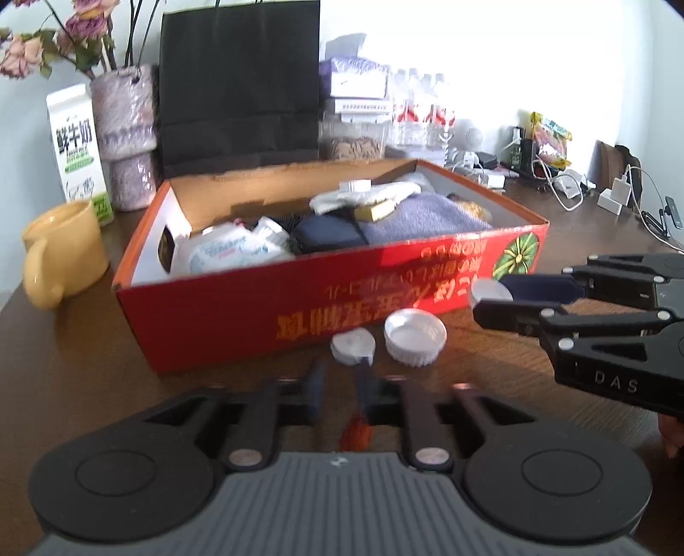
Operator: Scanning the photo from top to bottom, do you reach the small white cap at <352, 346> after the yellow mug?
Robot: yes
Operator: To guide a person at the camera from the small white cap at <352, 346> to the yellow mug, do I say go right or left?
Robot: left
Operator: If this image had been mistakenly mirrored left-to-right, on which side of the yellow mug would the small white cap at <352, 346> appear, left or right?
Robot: left
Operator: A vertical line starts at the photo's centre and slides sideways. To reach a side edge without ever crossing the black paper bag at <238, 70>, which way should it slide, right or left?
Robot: right
